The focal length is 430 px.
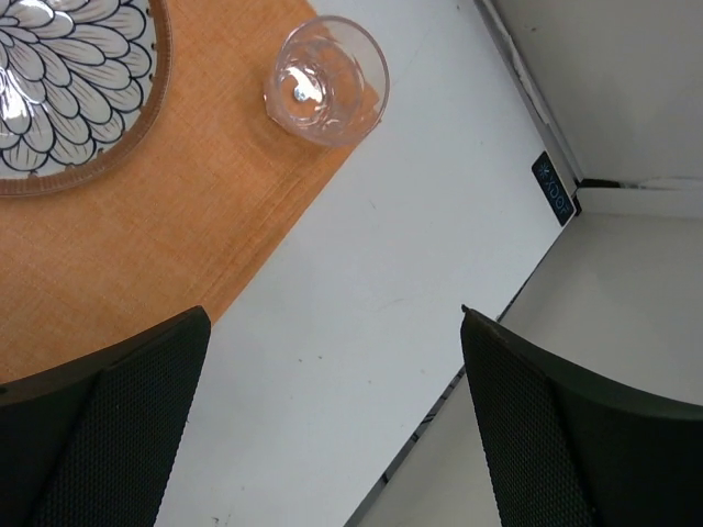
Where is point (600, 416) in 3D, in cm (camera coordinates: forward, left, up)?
(6.7, -3.9, -2.3)

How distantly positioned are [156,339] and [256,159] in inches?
11.11

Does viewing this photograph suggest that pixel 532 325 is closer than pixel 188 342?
No

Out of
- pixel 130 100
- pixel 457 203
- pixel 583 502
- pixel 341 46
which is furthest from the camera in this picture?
pixel 457 203

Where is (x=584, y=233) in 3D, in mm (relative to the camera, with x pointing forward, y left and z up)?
(627, -342, 54)

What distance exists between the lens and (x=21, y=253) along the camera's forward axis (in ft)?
0.97

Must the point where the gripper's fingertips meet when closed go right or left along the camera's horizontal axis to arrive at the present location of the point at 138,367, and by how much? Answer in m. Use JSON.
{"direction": "left", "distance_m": 0.044}

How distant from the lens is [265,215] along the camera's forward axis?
0.37m

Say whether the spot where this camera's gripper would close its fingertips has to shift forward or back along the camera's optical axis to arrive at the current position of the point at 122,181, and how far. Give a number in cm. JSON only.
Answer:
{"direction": "forward", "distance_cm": 17.2}

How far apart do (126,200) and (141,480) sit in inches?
10.74

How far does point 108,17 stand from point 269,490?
0.44m

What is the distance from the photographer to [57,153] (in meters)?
0.29

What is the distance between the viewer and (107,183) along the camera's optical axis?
0.32m

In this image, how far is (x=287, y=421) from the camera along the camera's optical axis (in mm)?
439

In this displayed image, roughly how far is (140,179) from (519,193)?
1.410ft

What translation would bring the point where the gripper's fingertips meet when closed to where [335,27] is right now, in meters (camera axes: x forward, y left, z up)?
(0.151, 0.005, 0.187)

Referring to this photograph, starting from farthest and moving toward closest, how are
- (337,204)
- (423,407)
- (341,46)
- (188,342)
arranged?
(423,407)
(337,204)
(341,46)
(188,342)

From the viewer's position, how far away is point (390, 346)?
485mm

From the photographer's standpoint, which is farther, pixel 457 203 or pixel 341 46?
pixel 457 203

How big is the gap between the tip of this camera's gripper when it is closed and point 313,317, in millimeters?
284

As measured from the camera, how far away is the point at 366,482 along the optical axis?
1.660 ft

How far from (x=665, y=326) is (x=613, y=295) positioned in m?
0.07

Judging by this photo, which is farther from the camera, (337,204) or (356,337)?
(356,337)

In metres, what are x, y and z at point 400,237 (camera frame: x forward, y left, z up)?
(0.464, -0.052, 0.035)

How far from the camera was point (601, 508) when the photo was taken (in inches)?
2.74

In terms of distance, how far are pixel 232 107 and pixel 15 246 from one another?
0.19m

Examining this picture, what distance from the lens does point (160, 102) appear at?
29.4cm
